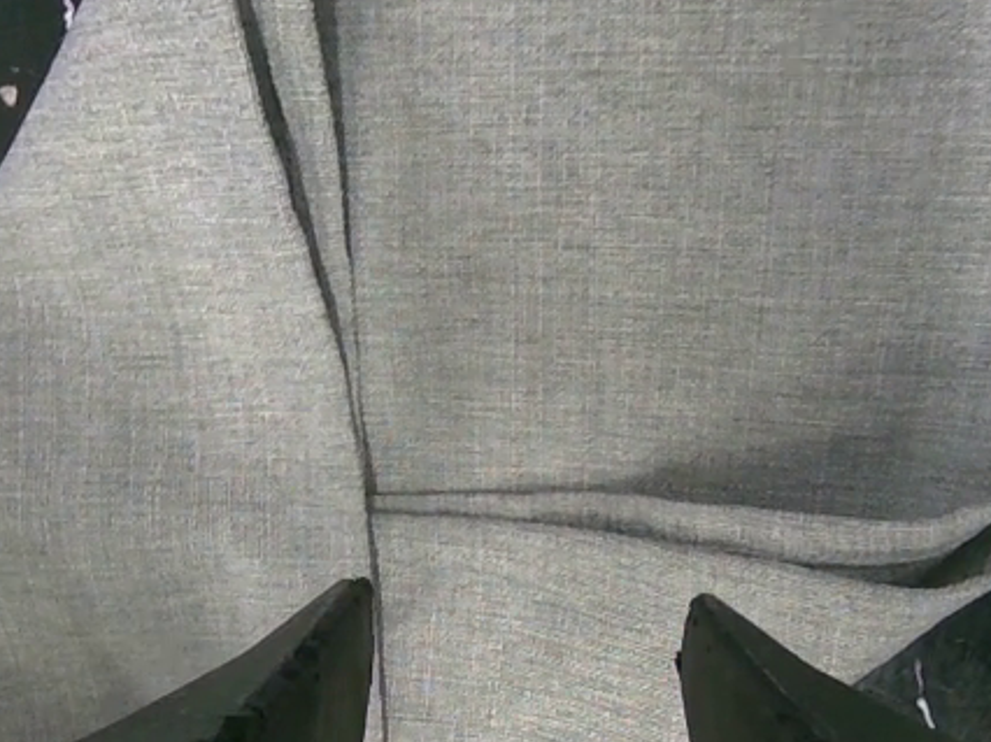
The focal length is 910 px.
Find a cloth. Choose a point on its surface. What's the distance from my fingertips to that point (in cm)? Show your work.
Where the fingertips would meet: at (517, 615), depth ≈ 14.9 cm
Cloth: at (557, 282), depth ≈ 19.4 cm
Ahead = object depth - fingertip depth = 19.4 - 14.9 = 4.5 cm
Right of the fingertips ≈ 0.8 cm
Down from the fingertips ≈ -6.5 cm
Straight-line distance = √(ahead² + right² + down²) = √(4.5² + 0.8² + (-6.5)²) = 7.9 cm
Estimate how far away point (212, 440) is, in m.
0.227
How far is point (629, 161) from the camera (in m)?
0.182
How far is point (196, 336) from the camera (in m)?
0.219
